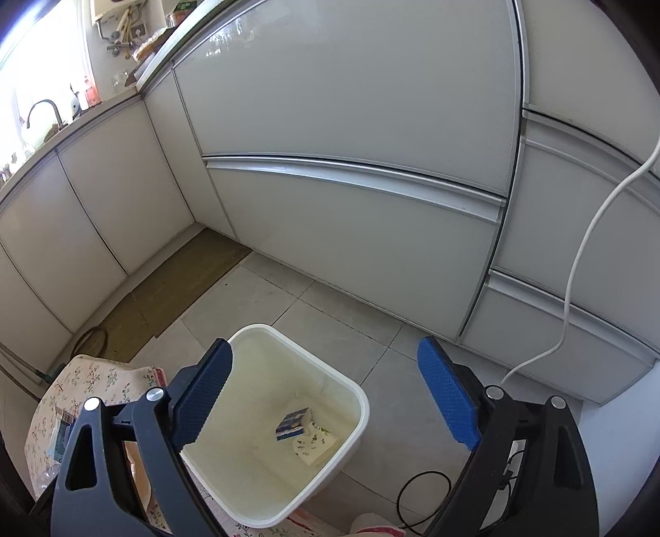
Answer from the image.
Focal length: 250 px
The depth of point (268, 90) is 33.1 cm.
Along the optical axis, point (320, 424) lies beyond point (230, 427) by 8.6 cm.
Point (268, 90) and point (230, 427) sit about 57.4 cm from each other.
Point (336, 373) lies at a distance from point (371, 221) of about 24.0 cm.
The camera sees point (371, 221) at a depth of 39.9 cm.
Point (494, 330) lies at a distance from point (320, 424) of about 37.6 cm.
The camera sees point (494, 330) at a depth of 35.8 cm.
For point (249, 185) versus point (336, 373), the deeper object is point (249, 185).
